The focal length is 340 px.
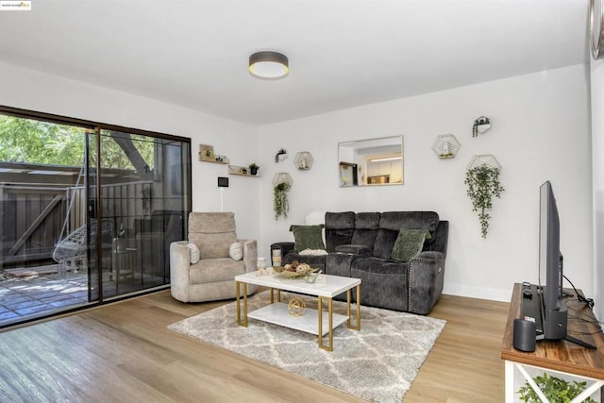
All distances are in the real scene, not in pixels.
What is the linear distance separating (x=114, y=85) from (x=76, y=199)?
134 cm

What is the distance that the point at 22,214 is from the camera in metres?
3.32

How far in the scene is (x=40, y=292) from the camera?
357cm

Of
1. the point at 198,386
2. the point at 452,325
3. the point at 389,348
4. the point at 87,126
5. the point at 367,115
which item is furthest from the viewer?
the point at 367,115

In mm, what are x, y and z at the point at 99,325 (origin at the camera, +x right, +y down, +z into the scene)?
(-1853, 1132, 3084)

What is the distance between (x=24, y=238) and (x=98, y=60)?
6.21 ft

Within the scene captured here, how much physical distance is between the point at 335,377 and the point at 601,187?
1.97 m

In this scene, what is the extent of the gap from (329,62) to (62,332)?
3.40 metres

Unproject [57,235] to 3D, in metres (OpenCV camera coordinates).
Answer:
(-2.59, 0.36, 3.57)

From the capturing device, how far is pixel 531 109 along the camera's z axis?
3.57m

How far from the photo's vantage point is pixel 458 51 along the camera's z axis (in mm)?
3027

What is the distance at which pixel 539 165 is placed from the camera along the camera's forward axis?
353cm

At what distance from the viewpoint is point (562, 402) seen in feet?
4.35

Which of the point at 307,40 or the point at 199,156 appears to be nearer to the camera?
the point at 307,40

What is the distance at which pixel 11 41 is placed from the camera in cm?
276

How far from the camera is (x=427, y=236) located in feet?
12.0

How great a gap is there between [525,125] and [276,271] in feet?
9.97

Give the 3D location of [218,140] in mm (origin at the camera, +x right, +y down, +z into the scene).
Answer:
(-1281, -941, 5168)

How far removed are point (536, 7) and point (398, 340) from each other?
2632 millimetres

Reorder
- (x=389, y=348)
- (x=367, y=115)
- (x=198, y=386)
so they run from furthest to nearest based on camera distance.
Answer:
(x=367, y=115) → (x=389, y=348) → (x=198, y=386)

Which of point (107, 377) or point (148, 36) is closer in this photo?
point (107, 377)

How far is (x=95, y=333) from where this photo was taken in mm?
2875

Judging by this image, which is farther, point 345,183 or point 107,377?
point 345,183
